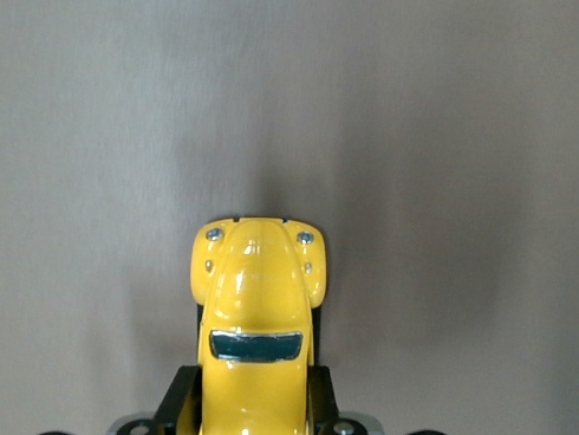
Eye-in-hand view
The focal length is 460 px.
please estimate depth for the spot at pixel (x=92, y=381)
17.4 cm.
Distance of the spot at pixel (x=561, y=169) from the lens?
17.4 cm.
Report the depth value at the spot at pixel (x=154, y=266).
16.9 cm.
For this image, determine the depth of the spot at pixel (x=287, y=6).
15.9 cm.
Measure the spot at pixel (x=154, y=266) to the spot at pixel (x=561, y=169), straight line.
15.7 cm.
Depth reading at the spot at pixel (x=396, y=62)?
16.5 cm.
